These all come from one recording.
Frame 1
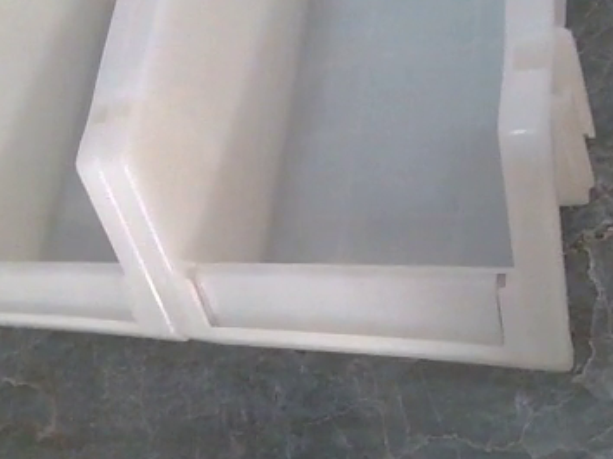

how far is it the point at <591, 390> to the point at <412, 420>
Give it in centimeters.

5.3

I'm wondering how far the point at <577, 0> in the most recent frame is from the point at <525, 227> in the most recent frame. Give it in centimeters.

11.8

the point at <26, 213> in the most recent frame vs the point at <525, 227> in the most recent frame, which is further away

point at <26, 213> in the most recent frame

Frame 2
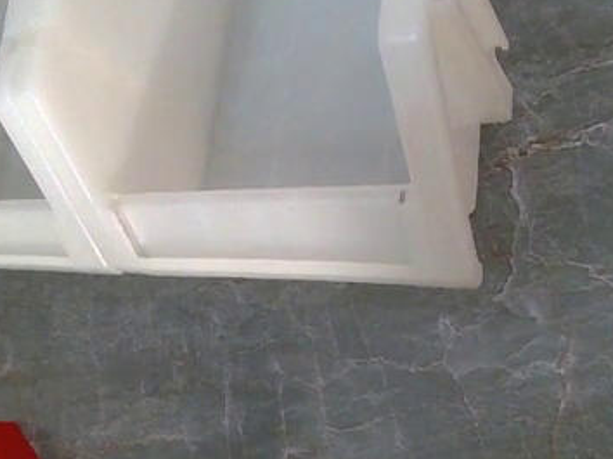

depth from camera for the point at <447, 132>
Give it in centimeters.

14.2

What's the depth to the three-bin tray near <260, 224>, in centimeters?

18.4

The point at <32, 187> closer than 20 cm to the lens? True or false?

false

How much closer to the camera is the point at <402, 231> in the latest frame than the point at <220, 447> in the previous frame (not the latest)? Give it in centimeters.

7.2

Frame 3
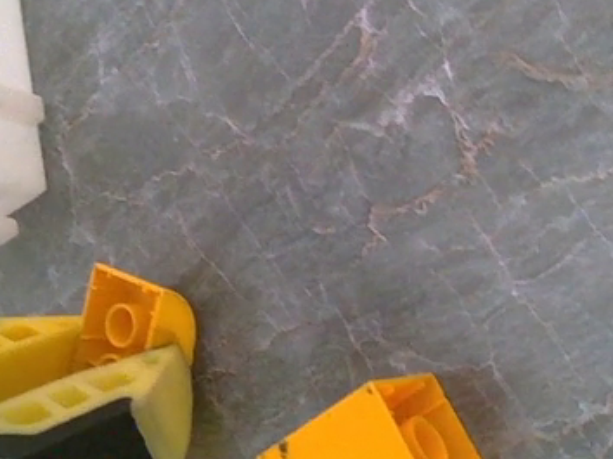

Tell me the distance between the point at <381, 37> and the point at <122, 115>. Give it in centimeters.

10.8

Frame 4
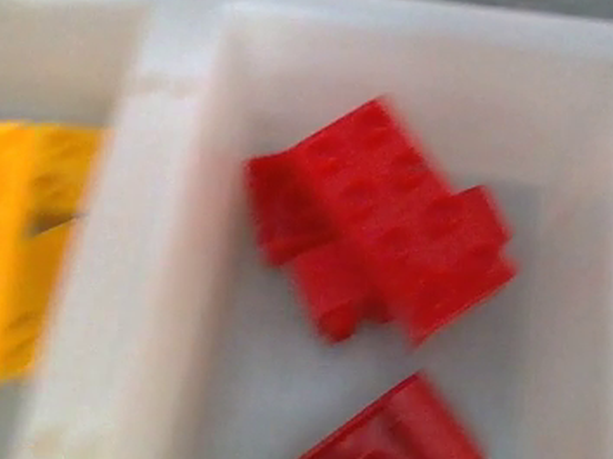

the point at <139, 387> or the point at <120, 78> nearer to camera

point at <139, 387>

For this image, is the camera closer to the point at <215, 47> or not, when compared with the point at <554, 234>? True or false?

true

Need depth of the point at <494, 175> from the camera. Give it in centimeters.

22.7

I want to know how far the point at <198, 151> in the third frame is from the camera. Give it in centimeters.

22.6

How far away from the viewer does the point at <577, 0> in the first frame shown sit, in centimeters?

22.5

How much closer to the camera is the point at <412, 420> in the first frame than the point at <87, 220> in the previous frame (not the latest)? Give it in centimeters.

5.0

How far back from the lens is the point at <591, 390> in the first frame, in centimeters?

18.4

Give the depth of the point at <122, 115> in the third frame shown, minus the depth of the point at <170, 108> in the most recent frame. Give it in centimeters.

8.5

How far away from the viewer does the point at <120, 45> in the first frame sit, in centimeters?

20.3

